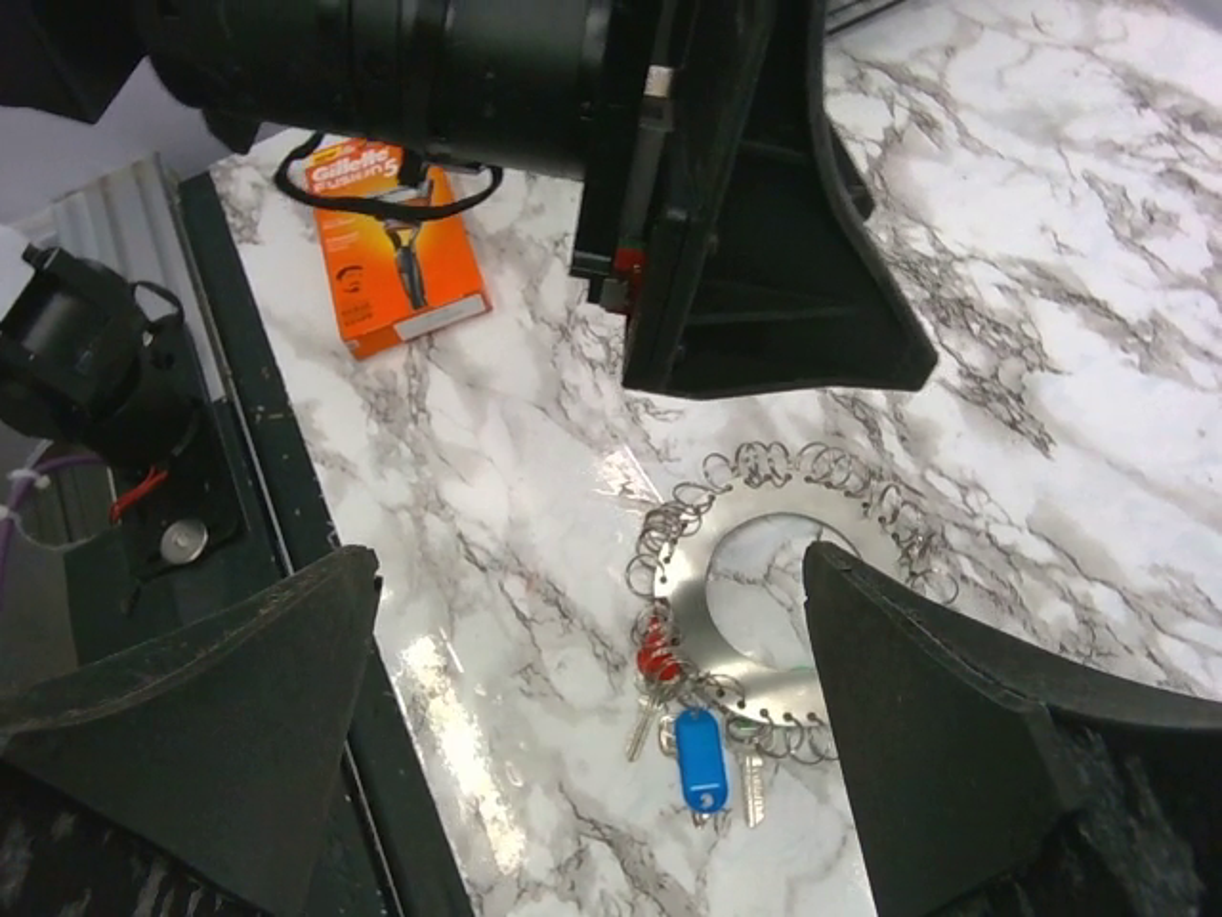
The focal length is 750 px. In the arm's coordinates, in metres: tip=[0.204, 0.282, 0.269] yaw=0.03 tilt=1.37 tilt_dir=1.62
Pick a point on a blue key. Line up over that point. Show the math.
Blue key: at (697, 736)
Spot straight below the gripper: (669, 747)
Error right in the image: about 0.015 m
Error up in the image: about 0.004 m
Image right, in the arm's axes = (cos(yaw), sin(yaw)) = (cos(0.03), sin(0.03)) = (1.000, 0.030)
Image up, in the arm's axes = (-sin(yaw), cos(yaw)) = (-0.030, 1.000)
Move = error right * image right + error up * image up = 0.015 * (1.000, 0.030) + 0.004 * (-0.030, 1.000) = (0.015, 0.004) m
New position = tip + move = (0.204, 0.282) + (0.015, 0.004) = (0.219, 0.286) m
Length of the move = sqrt(0.015^2 + 0.004^2) = 0.016 m
Lined up before the move (within 0.02 m)? 0.016 < 0.02, so yes
